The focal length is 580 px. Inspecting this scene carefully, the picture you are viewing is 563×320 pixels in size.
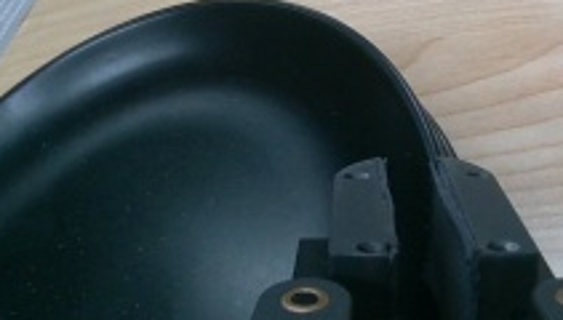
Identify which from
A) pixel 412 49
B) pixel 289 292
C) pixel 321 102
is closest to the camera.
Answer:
pixel 289 292

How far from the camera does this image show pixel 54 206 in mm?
225

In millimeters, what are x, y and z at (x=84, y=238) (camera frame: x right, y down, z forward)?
(-68, 28, 213)

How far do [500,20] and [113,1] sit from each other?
0.229m

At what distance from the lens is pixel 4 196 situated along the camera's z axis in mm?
233

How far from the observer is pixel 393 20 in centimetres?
22.6

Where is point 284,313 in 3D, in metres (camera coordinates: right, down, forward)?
(0.001, 0.018, 0.067)

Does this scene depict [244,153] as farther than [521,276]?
Yes

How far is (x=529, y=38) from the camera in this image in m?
0.188

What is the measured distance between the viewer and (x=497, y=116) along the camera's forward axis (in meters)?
0.179

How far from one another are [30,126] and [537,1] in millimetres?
192

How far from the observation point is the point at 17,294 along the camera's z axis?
21.4 cm

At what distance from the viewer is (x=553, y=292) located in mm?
68

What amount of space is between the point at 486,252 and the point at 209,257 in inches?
4.85

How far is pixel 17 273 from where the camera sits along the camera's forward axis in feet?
0.718

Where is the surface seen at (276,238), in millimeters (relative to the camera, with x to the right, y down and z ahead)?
(-1, 23, 173)

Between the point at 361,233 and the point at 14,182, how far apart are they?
0.189 meters

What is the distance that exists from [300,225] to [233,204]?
27mm

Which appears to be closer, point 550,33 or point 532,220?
point 532,220

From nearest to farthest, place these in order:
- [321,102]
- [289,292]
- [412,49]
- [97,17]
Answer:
[289,292], [321,102], [412,49], [97,17]

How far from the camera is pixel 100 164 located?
0.733 ft

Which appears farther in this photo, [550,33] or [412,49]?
[412,49]
